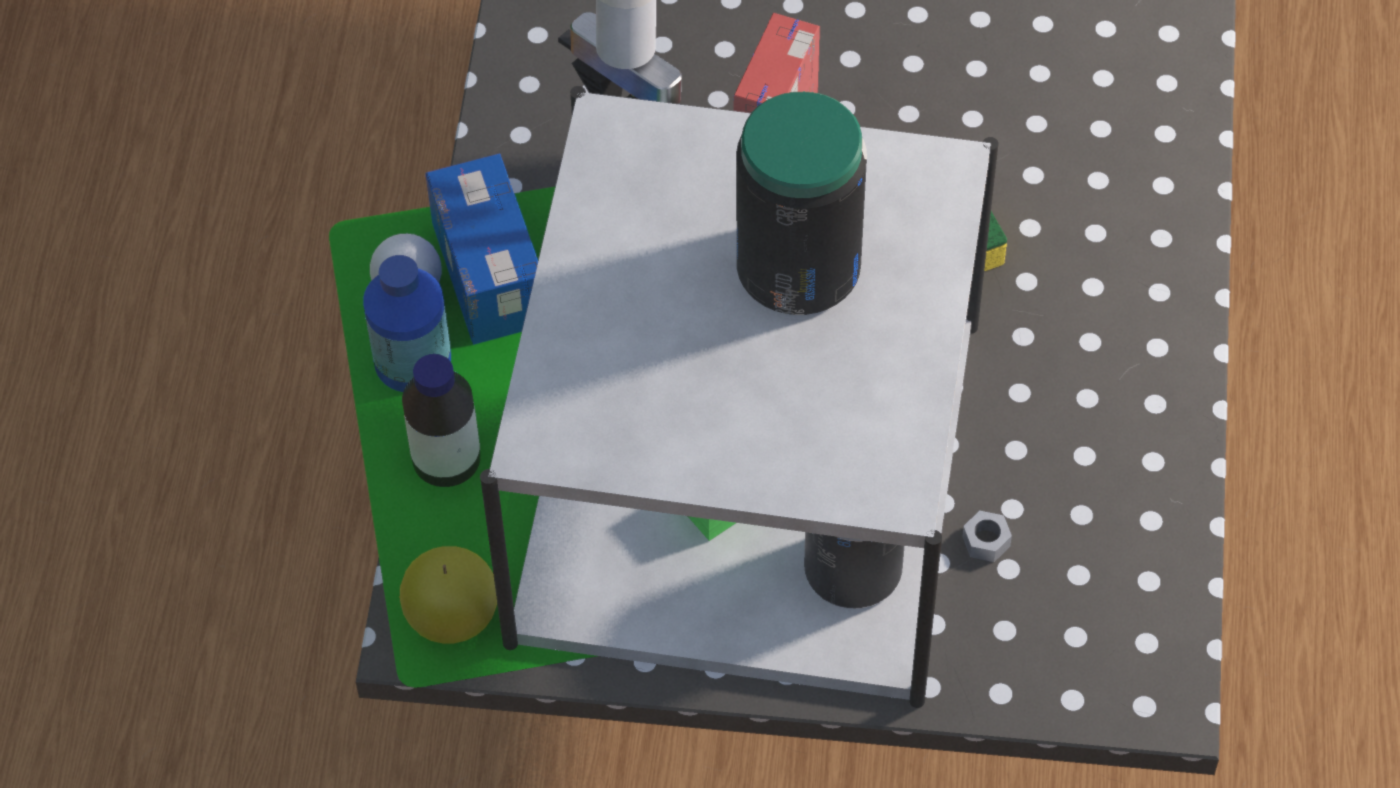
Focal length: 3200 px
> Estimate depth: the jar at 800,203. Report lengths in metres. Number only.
2.14
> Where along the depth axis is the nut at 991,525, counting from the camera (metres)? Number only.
2.43
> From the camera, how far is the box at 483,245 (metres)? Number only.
2.50
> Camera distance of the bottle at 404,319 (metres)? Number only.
2.44
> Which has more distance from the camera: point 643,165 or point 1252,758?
point 1252,758
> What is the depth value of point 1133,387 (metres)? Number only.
2.51
